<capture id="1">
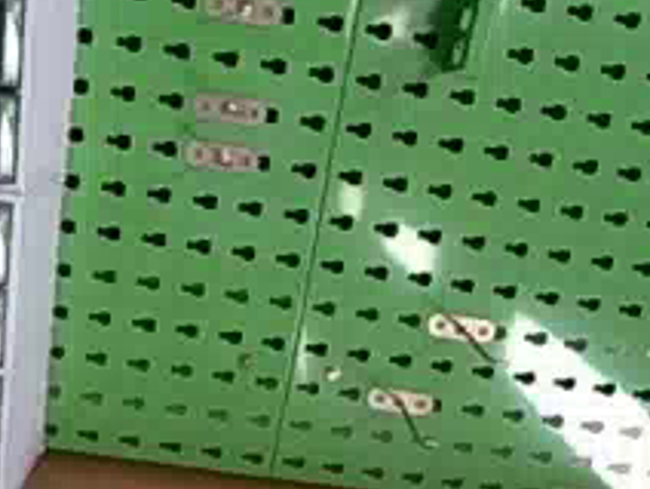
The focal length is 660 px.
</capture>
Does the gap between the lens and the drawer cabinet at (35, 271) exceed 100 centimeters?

No.

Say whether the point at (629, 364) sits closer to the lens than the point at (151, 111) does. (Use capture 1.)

No.

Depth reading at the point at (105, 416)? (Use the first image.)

90.1 centimeters.

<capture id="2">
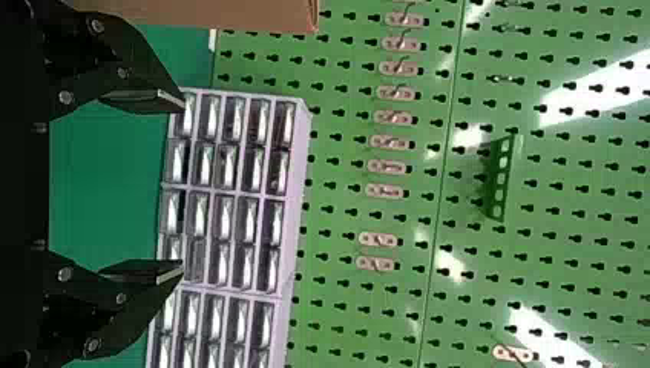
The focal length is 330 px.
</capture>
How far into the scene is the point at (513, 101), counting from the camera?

78.1 centimeters.

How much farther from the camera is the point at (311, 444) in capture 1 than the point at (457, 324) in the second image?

13.0 centimeters.

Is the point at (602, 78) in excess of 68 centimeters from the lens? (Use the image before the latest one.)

Yes.

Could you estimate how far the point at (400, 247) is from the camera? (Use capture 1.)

89.2 centimeters.

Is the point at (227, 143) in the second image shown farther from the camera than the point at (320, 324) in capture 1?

No.

